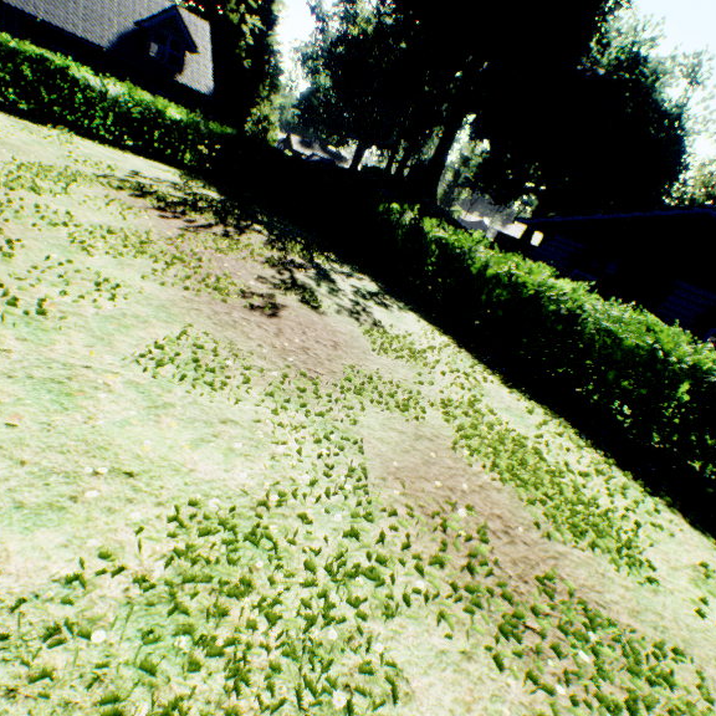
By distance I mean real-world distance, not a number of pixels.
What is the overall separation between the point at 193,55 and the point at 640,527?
3399cm

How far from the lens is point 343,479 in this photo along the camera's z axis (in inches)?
159

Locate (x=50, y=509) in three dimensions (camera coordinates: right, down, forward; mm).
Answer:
(-2192, 1079, 2718)

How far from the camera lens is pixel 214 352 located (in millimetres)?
5480

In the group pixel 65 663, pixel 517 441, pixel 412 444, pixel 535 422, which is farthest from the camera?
pixel 535 422

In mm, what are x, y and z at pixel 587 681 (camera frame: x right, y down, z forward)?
(1715, 2436, 2989)

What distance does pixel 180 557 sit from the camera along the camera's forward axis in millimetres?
2739

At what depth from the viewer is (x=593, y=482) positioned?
6.17m

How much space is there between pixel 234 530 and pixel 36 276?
4.87 meters

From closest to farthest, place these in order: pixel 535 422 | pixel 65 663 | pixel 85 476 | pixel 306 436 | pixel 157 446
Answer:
pixel 65 663, pixel 85 476, pixel 157 446, pixel 306 436, pixel 535 422

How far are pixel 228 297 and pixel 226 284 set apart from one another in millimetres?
643

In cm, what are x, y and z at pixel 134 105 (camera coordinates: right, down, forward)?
(-1015, -1144, 1798)

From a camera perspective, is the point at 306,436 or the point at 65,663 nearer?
the point at 65,663

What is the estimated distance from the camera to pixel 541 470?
5.77 metres

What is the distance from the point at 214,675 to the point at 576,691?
104 inches

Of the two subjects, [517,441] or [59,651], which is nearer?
[59,651]

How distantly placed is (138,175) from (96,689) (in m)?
15.3

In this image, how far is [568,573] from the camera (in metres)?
4.09

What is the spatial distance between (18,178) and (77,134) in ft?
30.6

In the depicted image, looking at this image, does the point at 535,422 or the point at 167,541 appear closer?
the point at 167,541

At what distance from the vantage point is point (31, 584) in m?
2.28

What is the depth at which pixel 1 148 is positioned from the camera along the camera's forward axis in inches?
414

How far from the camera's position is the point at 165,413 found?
409 centimetres
